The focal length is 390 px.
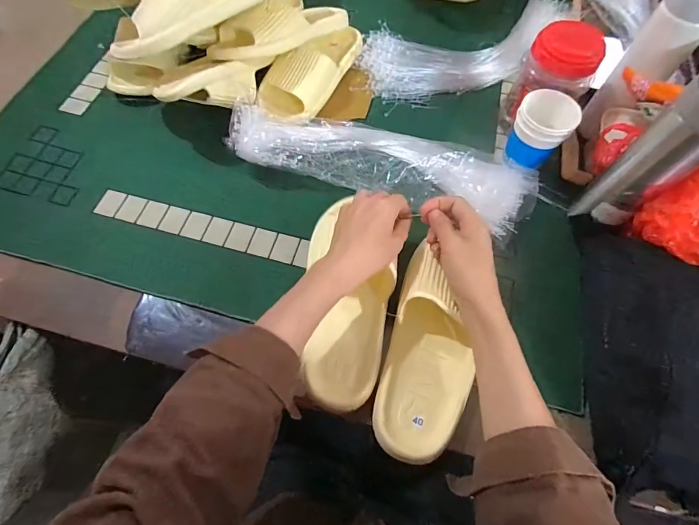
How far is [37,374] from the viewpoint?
0.43 metres

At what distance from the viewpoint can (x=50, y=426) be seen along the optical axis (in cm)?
40.9

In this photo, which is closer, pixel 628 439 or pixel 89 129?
pixel 628 439

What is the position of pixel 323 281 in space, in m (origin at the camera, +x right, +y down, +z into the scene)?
(-0.024, 0.017, 0.354)

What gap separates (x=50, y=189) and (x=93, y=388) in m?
0.30

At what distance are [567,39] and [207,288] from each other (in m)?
0.56

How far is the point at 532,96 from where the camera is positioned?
499 mm

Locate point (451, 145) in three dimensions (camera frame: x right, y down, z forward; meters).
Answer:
(0.139, -0.161, 0.531)

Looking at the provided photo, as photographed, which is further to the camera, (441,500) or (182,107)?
(182,107)

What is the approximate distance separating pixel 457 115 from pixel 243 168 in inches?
14.06

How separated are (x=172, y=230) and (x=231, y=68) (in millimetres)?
246

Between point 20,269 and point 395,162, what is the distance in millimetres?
514

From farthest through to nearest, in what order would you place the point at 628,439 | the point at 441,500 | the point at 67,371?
the point at 441,500, the point at 67,371, the point at 628,439

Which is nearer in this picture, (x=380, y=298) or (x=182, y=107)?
(x=380, y=298)

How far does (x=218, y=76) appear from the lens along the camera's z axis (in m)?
0.53

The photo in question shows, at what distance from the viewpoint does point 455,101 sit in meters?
0.64

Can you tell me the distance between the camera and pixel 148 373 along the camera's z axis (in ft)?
1.56

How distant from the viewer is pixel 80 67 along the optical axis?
638 mm

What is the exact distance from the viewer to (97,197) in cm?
53.9

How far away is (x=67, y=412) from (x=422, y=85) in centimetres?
67.0

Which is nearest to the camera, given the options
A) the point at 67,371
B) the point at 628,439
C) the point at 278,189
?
the point at 628,439

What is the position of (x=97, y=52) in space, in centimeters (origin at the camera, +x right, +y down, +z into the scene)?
(-43.3, -36.0, 64.8)

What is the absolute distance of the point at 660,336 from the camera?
0.39m
